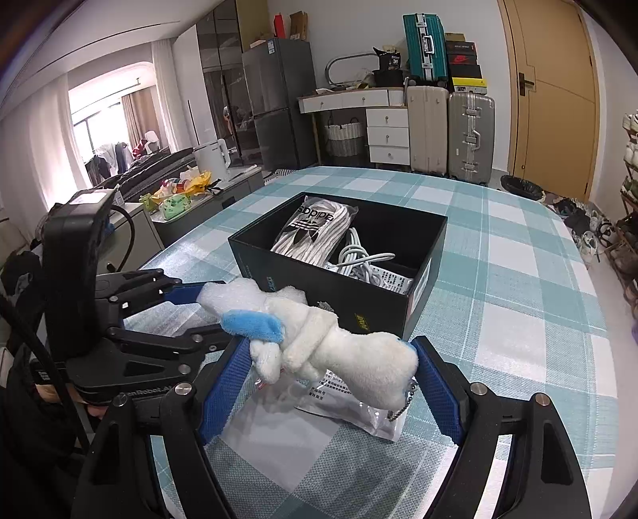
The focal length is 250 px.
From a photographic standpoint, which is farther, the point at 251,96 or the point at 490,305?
the point at 251,96

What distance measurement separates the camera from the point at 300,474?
12.1 centimetres

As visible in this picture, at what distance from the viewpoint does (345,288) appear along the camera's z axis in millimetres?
162

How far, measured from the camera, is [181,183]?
0.905m

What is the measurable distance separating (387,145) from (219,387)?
6.683 feet

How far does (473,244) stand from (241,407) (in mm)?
329

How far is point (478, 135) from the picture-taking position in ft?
4.122

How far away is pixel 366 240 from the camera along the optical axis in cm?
27.2

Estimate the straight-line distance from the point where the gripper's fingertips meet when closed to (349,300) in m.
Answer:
0.045

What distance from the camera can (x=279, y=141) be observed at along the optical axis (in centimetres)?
213.3

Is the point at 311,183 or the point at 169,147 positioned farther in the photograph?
the point at 169,147

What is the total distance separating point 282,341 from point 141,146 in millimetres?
4556

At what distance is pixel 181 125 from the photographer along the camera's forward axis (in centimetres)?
253.6

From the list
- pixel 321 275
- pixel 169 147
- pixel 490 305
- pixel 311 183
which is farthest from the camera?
pixel 169 147

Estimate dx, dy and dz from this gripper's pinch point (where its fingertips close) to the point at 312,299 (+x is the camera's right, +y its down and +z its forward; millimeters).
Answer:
(-16, -18, 66)

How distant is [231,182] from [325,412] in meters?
1.118

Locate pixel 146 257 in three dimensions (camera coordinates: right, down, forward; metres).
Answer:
(-0.634, -0.066, 0.667)

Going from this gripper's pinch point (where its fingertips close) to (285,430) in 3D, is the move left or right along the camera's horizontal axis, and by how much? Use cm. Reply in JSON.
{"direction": "left", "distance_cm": 3.4}

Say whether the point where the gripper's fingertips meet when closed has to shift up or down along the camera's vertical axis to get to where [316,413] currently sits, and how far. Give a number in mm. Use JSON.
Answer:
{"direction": "down", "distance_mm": 60}

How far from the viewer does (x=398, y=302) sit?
0.466ft

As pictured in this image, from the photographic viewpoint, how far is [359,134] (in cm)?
184.8

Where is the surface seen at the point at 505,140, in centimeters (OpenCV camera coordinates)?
(152.1, -118.7, 148.4)

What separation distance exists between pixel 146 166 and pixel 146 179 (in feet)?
0.859

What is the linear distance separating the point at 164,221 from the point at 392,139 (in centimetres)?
168.1

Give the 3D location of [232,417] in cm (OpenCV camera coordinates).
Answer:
(-7.6, 10.9, 15.6)

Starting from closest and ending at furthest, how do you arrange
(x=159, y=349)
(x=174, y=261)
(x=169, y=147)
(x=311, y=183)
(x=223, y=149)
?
(x=159, y=349), (x=174, y=261), (x=311, y=183), (x=223, y=149), (x=169, y=147)

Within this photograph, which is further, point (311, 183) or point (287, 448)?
point (311, 183)
